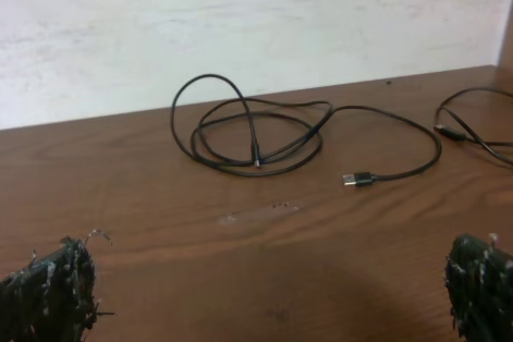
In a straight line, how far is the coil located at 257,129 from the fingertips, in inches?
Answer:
About 16.9 inches
